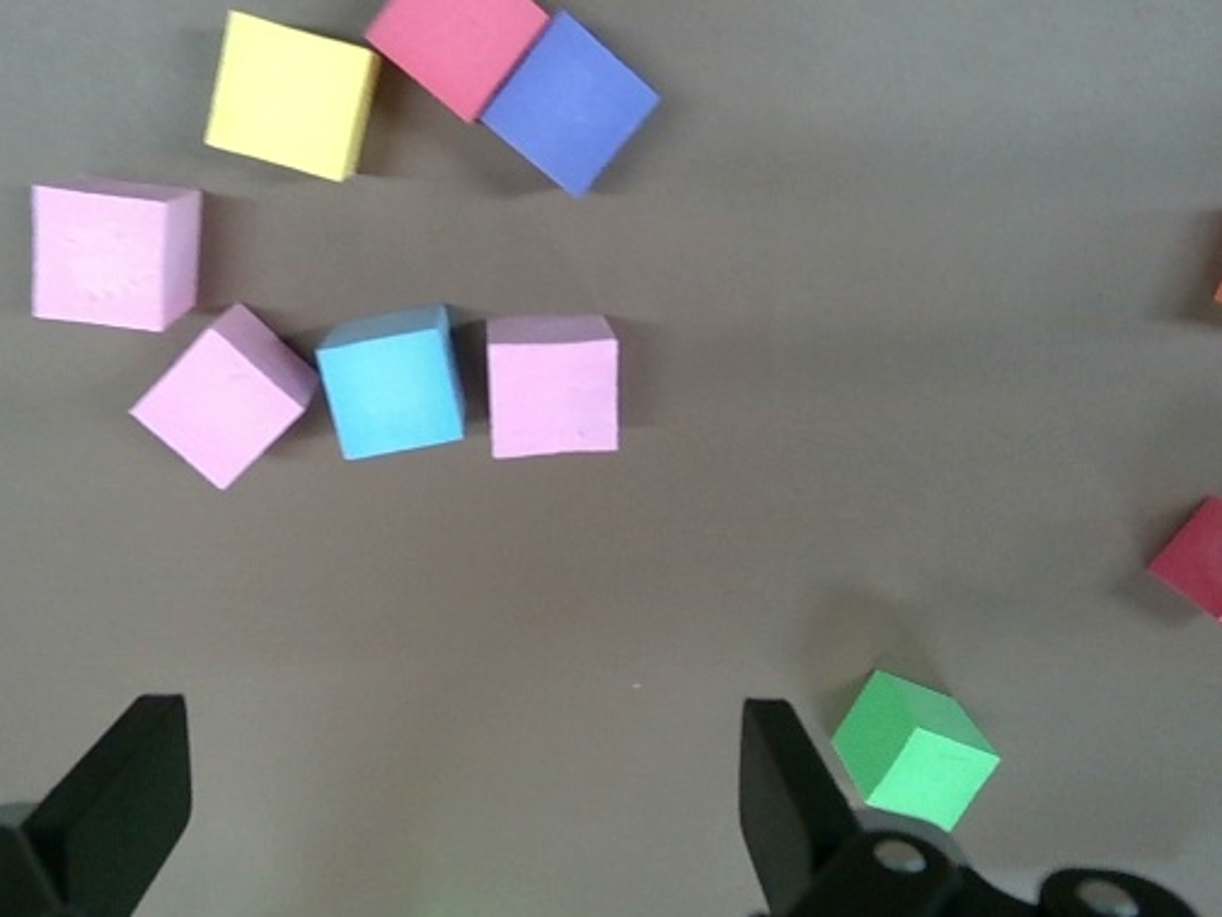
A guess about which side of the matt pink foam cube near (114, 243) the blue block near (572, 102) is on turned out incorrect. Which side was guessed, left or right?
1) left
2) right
1
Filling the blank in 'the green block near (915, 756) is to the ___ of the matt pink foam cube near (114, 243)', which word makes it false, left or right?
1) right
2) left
2
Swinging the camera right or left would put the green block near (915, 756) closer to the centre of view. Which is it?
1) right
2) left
1
